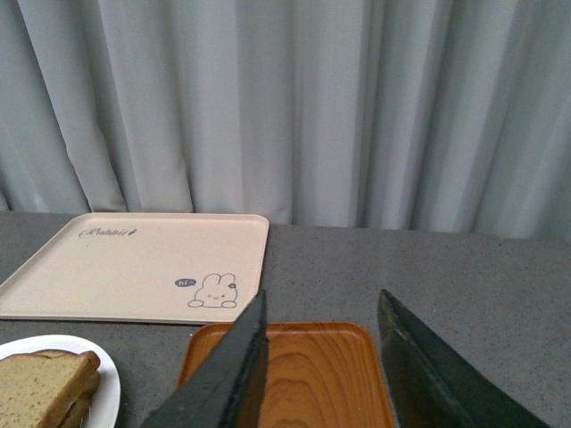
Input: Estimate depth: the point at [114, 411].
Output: approximately 13.4 inches
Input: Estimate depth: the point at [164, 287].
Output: approximately 21.1 inches
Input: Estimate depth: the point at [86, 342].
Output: approximately 15.8 inches
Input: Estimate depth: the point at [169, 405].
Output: approximately 2.4 inches
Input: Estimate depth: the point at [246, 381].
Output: approximately 2.7 inches
